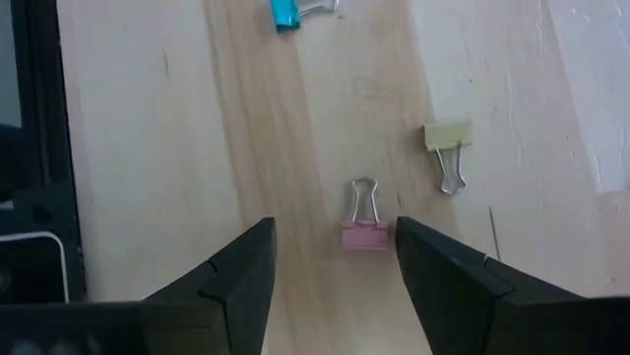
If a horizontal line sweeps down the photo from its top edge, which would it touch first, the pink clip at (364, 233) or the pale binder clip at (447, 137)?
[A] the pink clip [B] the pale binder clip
B
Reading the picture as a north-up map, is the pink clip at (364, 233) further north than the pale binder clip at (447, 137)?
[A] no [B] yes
A
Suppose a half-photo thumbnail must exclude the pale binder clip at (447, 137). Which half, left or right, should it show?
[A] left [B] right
A
